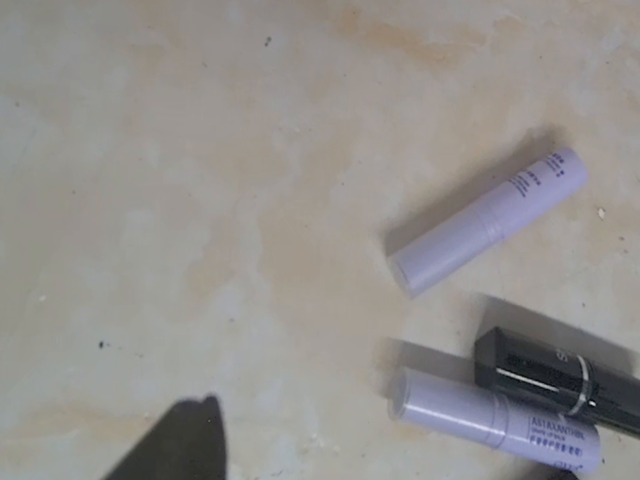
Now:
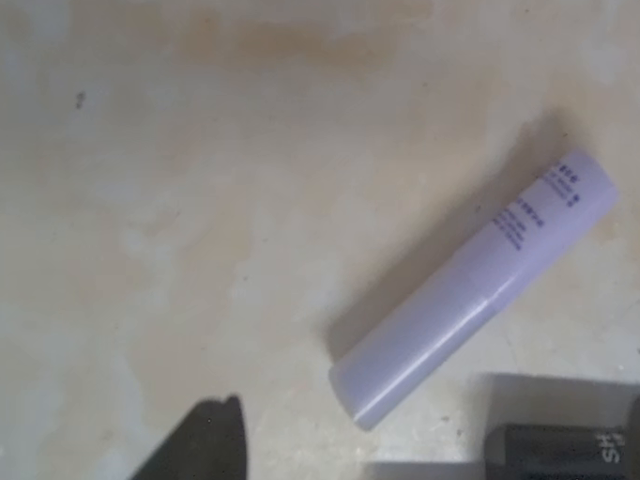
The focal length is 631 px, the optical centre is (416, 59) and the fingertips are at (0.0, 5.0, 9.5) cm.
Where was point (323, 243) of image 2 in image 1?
[394, 174]
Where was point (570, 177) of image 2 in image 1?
[559, 160]
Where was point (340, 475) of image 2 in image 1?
[375, 342]
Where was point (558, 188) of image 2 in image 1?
[552, 165]
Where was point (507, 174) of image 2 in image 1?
[515, 158]
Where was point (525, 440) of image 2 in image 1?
[509, 337]
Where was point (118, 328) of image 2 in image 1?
[256, 197]
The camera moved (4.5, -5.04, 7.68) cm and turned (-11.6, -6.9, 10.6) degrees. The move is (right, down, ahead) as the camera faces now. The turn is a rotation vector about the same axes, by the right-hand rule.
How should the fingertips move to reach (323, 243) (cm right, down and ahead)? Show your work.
Match in image 1: (394, 174)
Lens distortion: small
Without the rotation = (394, 174) rotated by (11.6, 6.9, -10.6) degrees = (479, 41)
Disparity in y = 41 − 243 = -202 px
Pixels from centre = 41 − 59 = -18 px
Depth = (focal length × move down − pixels from centre × move ahead) / disparity = (631 × (-5.04) − (-18) × 7.68) / (-202) = (-3180.24 − (-138.24)) / (-202) = -3042 / (-202) = 15.1 cm
Right of the camera ≈ -2.2 cm
Down from the camera ≈ 4.1 cm
Offset = (right, down, depth) − fingertips = (-2.2, 4.1, 15.1) − (0.0, 5.0, 9.5) = (-2.2, -0.9, 5.6) cm
Is that point where the fingertips would close? no
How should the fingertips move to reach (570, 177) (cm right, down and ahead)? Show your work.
Match in image 1: (559, 160)
Lens distortion: small
Without the rotation = (559, 160) rotated by (11.6, 6.9, -10.6) degrees = (645, -3)
Disparity in y = -3 − 177 = -180 px
Pixels from centre = -3 − 59 = -62 px
Depth = (focal length × move down − pixels from centre × move ahead) / disparity = (631 × (-5.04) − (-62) × 7.68) / (-180) = (-3180.24 − (-476.16)) / (-180) = -2704.08 / (-180) = 15.0 cm
Right of the camera ≈ 3.6 cm
Down from the camera ≈ 2.6 cm
Offset = (right, down, depth) − fingertips = (3.6, 2.6, 15.0) − (0.0, 5.0, 9.5) = (3.6, -2.4, 5.5) cm
Is that point where the fingertips would close? no
